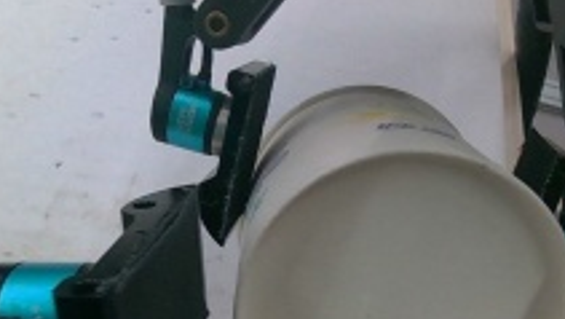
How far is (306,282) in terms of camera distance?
0.081 m

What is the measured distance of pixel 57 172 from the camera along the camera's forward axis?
0.843 ft

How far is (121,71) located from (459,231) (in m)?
0.250

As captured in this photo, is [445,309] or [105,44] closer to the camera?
[445,309]

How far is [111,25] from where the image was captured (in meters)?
0.322

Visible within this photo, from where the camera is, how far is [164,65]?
0.132 m

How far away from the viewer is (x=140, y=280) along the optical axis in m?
0.083

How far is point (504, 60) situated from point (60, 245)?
0.817 feet

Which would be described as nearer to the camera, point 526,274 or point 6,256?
point 526,274

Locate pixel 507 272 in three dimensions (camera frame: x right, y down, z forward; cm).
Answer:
(3.2, 1.6, 7.9)

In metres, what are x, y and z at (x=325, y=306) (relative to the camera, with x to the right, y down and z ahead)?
(0.006, 0.021, 0.081)

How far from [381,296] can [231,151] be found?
0.203ft

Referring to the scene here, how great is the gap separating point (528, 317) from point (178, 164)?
0.661 ft

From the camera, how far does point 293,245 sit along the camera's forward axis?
8.0cm

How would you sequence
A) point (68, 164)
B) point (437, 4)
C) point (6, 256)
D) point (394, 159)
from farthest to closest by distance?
point (437, 4), point (68, 164), point (6, 256), point (394, 159)

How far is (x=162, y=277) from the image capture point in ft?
0.295

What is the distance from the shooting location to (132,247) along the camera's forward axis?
3.48 inches

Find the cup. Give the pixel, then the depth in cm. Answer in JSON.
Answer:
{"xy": [405, 312], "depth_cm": 8.1}
